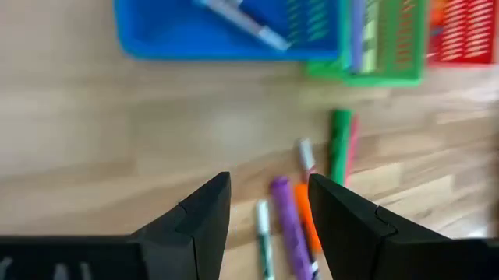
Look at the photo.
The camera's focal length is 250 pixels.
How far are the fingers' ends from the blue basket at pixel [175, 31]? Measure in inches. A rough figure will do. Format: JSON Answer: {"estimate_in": 6}
